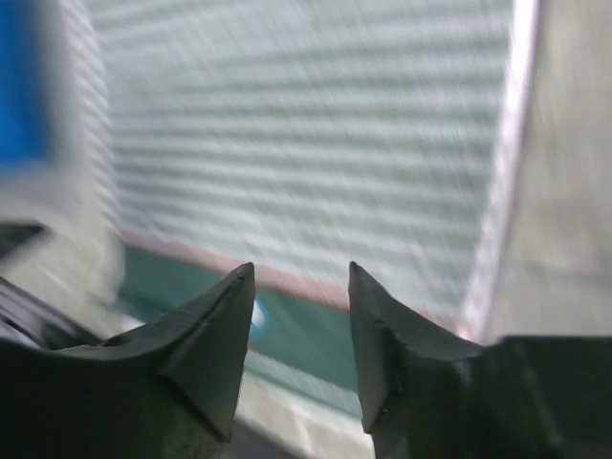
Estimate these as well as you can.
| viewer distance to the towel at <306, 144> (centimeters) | 24 |
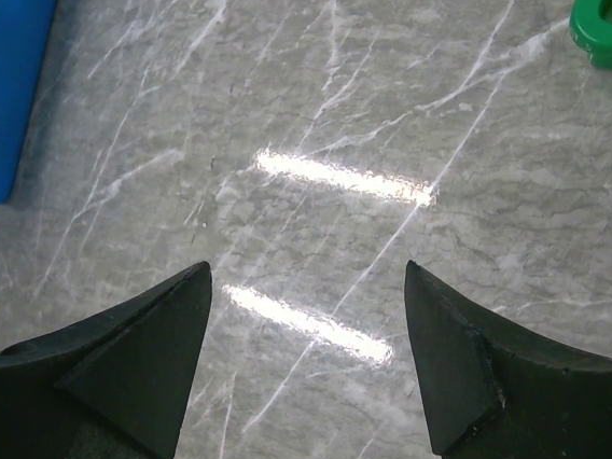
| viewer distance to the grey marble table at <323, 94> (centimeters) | 33 |
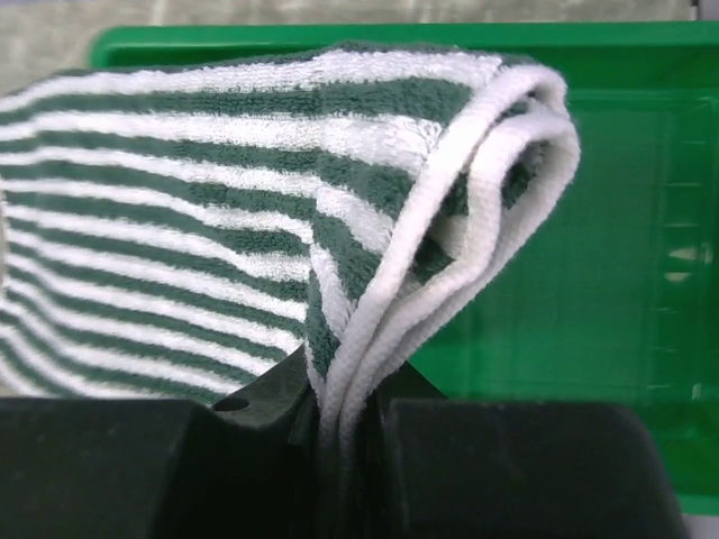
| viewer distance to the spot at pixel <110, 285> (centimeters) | 20 |
